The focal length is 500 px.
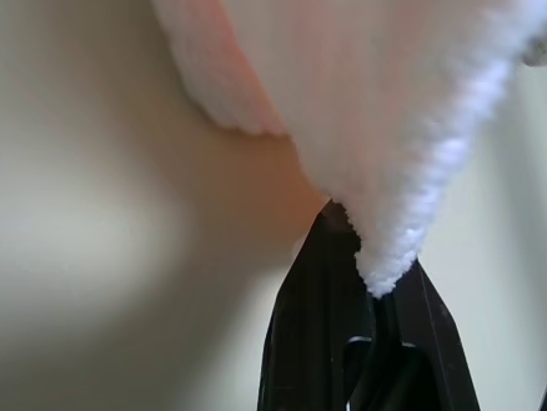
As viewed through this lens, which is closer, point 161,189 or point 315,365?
point 315,365

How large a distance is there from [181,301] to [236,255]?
0.022 meters

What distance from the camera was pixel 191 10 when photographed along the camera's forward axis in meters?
0.131

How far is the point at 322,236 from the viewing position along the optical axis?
0.355 feet

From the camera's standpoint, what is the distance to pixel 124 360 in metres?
0.113

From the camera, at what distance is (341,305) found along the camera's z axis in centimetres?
8.9

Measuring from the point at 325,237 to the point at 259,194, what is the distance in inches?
1.93

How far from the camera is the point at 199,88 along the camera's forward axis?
0.461 feet

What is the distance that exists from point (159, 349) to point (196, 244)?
28 millimetres

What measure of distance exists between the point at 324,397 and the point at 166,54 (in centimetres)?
10.4

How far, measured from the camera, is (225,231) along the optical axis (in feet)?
0.461

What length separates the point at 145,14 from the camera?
0.455ft

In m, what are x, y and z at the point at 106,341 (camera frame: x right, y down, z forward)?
(-0.036, 0.029, 0.111)

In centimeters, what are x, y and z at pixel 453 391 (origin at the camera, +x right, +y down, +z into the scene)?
(2.9, 3.0, 7.8)

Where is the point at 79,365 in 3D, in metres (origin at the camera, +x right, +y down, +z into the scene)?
(-0.040, 0.033, 0.106)

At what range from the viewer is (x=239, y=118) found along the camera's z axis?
0.149 metres

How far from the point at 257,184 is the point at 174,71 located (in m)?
0.041

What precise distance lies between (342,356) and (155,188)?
0.227ft

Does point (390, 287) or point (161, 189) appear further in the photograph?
point (161, 189)

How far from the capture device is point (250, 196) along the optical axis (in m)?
0.150
